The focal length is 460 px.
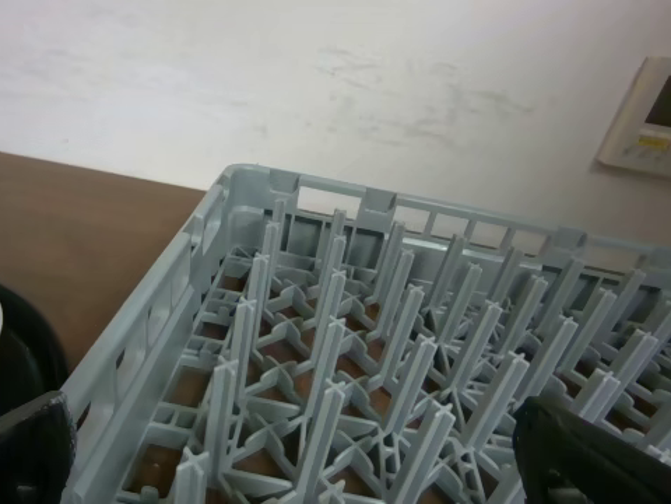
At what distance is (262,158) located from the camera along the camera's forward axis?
1.950ft

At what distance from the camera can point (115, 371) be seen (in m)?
0.202

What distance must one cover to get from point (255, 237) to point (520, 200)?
1.200 feet

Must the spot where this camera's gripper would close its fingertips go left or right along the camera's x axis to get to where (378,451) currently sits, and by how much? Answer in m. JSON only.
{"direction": "right", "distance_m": 0.036}

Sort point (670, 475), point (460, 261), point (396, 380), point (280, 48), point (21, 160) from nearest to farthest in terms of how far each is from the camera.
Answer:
point (670, 475)
point (396, 380)
point (460, 261)
point (280, 48)
point (21, 160)

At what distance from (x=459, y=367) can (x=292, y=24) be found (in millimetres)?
417

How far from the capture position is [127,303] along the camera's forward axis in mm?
221

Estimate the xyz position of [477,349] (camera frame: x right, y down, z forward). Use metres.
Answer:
(0.100, 0.069, 0.335)

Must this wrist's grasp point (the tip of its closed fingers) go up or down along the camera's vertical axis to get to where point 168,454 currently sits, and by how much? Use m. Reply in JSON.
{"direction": "down", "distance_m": 0.083}

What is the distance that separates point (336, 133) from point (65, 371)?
16.42 inches

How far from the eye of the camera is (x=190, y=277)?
31.5 centimetres

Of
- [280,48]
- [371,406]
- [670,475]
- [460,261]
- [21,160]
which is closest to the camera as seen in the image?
[670,475]

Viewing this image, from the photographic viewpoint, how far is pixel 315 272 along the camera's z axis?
1.525ft

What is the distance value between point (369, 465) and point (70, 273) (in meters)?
0.306

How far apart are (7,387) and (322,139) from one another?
43.5 cm

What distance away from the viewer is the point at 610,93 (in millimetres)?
560

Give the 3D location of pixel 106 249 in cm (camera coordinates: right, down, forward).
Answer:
(-23.1, -0.2, 43.7)

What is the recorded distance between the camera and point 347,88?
0.556m

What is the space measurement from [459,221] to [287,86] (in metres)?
0.262

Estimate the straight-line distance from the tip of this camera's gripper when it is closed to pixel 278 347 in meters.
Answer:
0.271

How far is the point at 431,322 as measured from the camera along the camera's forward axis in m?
0.431

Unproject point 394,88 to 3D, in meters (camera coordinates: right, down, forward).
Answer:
(0.070, -0.197, 0.556)

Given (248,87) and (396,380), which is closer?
(396,380)

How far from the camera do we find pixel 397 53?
1.766 feet

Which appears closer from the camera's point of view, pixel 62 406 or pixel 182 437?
pixel 62 406

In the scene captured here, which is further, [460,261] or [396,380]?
[460,261]

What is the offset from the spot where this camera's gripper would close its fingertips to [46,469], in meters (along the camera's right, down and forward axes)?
(-0.045, 0.007, -0.014)
